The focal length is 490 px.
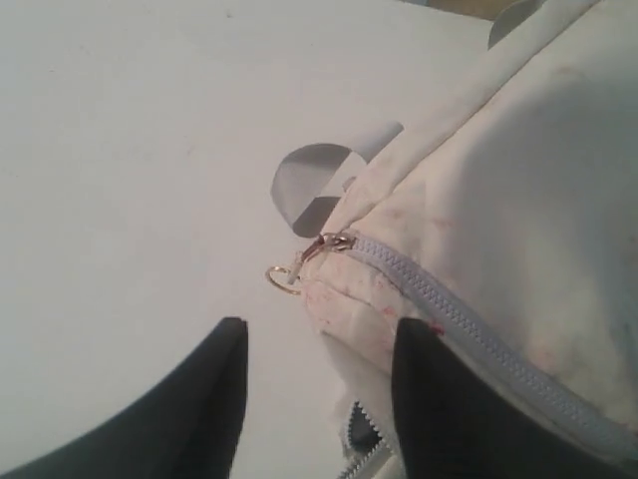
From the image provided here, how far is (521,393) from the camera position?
0.24 metres

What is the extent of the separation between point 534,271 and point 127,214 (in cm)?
32.5

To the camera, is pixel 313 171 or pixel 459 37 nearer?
pixel 313 171

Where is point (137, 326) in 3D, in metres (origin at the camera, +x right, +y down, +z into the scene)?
(-0.136, 0.082, 0.372)

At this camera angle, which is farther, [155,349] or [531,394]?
[155,349]

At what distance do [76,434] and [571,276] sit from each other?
1.052 ft

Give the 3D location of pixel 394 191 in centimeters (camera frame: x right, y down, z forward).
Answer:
(4.3, -1.5, 27.7)

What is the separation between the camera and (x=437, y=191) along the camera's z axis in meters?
0.27

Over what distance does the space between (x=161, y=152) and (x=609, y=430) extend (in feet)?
1.31

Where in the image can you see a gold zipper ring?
(283, 280)

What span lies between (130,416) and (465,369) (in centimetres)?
5.9

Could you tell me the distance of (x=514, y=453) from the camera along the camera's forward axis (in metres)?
0.07

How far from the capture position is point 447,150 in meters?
0.28

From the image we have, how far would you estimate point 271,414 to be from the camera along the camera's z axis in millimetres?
339

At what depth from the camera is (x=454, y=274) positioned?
251mm

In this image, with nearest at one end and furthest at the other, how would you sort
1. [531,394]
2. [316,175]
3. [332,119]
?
[531,394], [316,175], [332,119]

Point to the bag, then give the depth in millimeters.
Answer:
(518, 200), 280 millimeters

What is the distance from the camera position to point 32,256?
40.0 centimetres

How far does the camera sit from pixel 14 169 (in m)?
0.45
